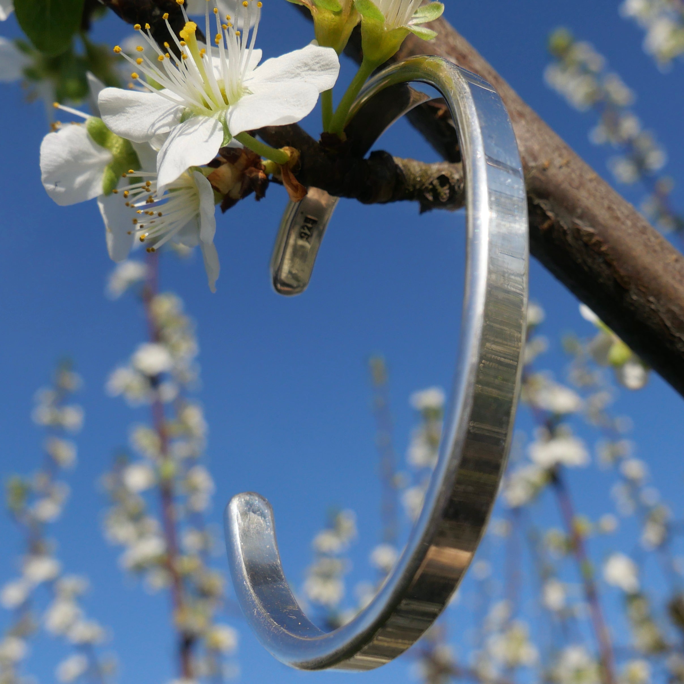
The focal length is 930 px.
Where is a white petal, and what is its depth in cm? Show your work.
Pixel: (299, 68)
Opposite edges: (245, 79), (339, 63)
Apparent size = √((339 − 245)² + (79 − 63)²) = 95 px
Actual size ≈ 1.1 cm
Depth = focal length × actual size / apparent size = 930 × 1.1 / 95 = 10.8 cm
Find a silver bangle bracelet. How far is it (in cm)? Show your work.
Pixel: (463, 414)
Opposite edges: (344, 668), (496, 94)
Apparent size = √((496 − 344)² + (668 − 94)²) = 594 px
Actual size ≈ 5.3 cm
Depth = focal length × actual size / apparent size = 930 × 5.3 / 594 = 8.3 cm
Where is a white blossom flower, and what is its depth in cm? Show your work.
Pixel: (162, 216)
Opposite edges: (98, 205), (215, 224)
Apparent size = √((215 − 98)² + (224 − 205)²) = 119 px
Actual size ≈ 1.6 cm
Depth = focal length × actual size / apparent size = 930 × 1.6 / 119 = 12.5 cm
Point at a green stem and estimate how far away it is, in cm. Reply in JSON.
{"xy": [351, 96], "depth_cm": 11.5}
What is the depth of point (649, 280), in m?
0.14
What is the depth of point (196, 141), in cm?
10.1
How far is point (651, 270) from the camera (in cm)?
14.1
